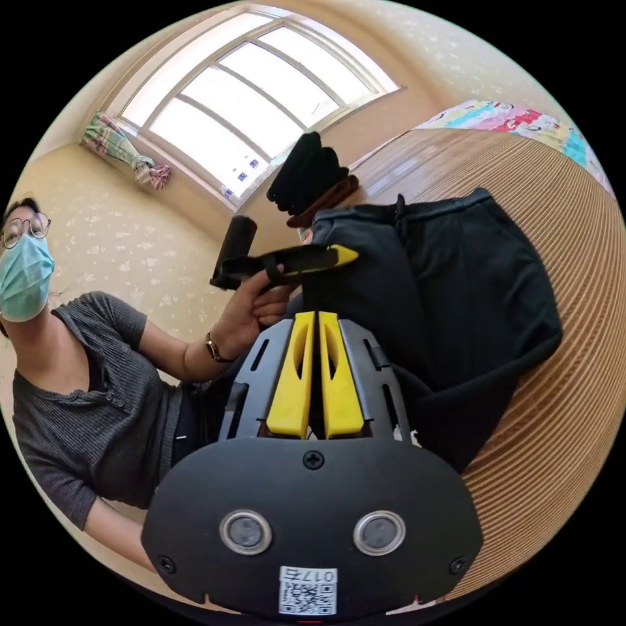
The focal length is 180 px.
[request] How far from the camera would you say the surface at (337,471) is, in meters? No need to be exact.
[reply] 0.04 m
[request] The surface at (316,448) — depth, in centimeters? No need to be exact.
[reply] 5 cm
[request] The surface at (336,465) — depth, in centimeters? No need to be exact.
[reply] 4 cm
